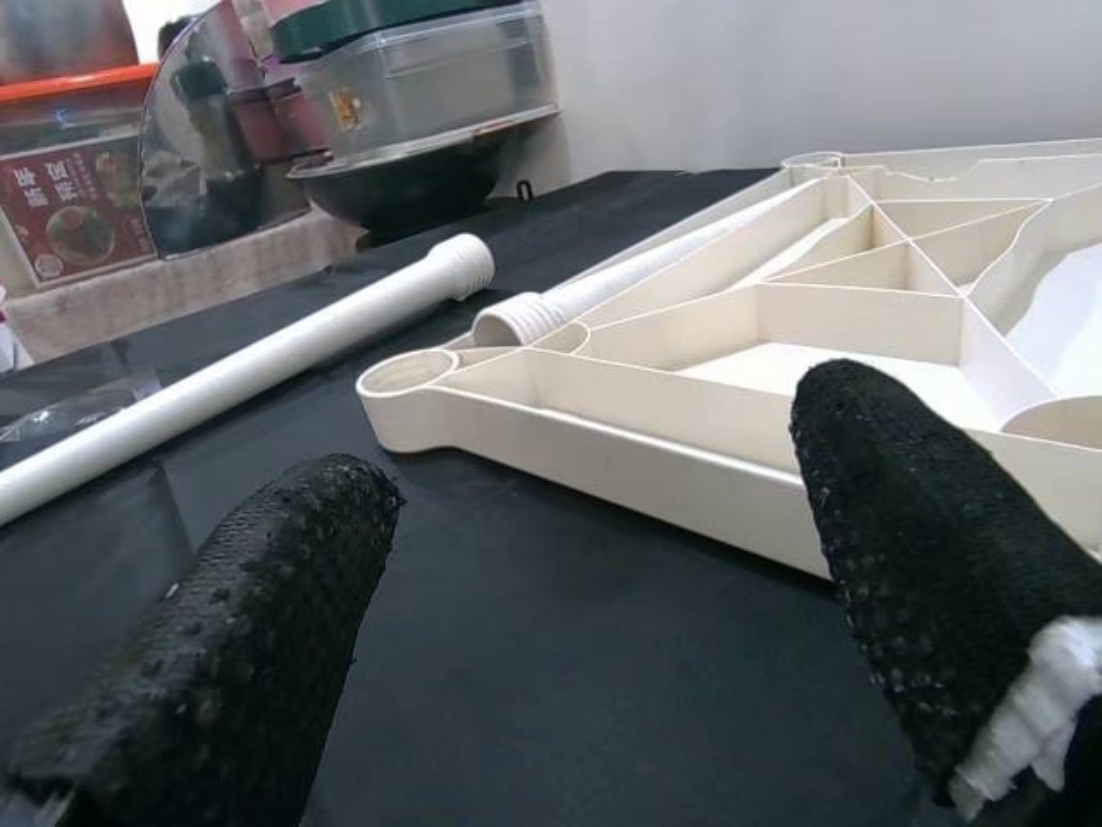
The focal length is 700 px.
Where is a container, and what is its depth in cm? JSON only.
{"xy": [415, 81], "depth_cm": 90.9}
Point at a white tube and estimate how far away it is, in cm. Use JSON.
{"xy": [457, 267], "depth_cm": 56.1}
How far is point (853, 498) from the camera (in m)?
0.08
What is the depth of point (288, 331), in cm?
49.1
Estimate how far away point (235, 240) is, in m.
1.16
